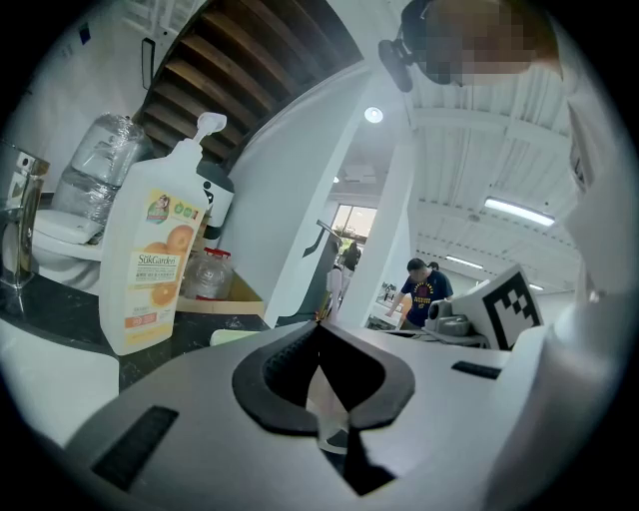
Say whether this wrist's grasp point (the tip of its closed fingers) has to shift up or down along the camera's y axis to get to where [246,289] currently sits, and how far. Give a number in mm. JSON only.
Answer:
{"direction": "down", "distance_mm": 149}

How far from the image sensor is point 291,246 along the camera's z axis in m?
0.67

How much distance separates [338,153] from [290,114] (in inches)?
45.16

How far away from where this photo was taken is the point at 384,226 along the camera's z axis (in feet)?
4.25

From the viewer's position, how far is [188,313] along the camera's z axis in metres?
0.23

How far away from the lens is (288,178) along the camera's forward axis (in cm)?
84.4

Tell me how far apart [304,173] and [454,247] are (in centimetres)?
476.3

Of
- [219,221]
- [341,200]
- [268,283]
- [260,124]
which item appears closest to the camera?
[268,283]

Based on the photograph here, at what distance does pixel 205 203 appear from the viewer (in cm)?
16.9

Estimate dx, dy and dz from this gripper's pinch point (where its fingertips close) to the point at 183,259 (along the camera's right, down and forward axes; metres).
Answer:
(-0.185, -0.044, 0.047)

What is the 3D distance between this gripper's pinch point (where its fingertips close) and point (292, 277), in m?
0.63

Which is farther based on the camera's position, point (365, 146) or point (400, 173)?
point (365, 146)

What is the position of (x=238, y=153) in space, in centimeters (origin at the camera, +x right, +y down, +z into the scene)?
(-99.0, -122.2, 151.7)

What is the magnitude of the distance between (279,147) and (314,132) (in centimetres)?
36.9

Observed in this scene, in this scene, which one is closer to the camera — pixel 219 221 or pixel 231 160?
pixel 219 221

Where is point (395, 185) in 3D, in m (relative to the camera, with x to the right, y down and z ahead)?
(0.764, -0.673, 1.329)

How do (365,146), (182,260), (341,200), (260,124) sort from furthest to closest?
(341,200), (365,146), (260,124), (182,260)

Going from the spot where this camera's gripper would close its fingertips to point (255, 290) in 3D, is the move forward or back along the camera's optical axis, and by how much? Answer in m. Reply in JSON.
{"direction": "forward", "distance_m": 0.615}

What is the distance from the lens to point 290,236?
69.1 cm

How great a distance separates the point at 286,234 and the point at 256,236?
0.26 meters

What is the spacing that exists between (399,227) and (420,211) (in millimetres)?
2021

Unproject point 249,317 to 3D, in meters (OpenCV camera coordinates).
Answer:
(-0.170, 0.159, 0.331)

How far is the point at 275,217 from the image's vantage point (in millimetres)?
800

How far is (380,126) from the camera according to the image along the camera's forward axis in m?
2.03

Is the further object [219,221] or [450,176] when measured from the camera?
[450,176]

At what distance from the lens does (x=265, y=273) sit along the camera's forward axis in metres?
0.72

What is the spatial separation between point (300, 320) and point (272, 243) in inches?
30.65
